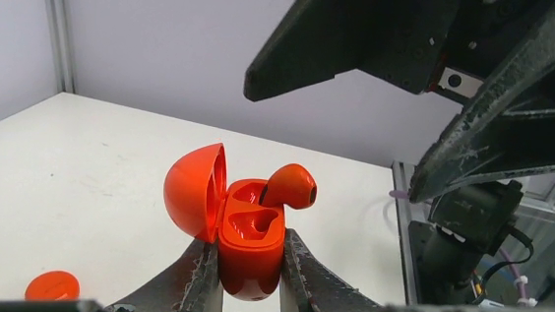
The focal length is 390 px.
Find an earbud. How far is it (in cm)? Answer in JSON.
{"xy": [292, 187], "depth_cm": 12.7}
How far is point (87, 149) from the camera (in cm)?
64.2
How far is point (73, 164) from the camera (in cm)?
59.7
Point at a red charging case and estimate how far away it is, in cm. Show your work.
Pixel: (209, 211)
Edges: (185, 156), (279, 279)
Span in pixels = √((279 - 185)² + (279 - 156)²) = 155 px
Actual span ≈ 5.0 cm
Depth = focal length · actual span / span in pixels = 390 · 5.0 / 155 = 12.6 cm
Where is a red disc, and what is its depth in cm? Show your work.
Pixel: (56, 284)
Edges: (29, 285), (78, 285)
Span in pixels = 78 - 29 = 49 px
Actual span ≈ 4.6 cm
Depth = focal length · actual span / span in pixels = 390 · 4.6 / 49 = 36.6 cm
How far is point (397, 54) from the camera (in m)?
0.184
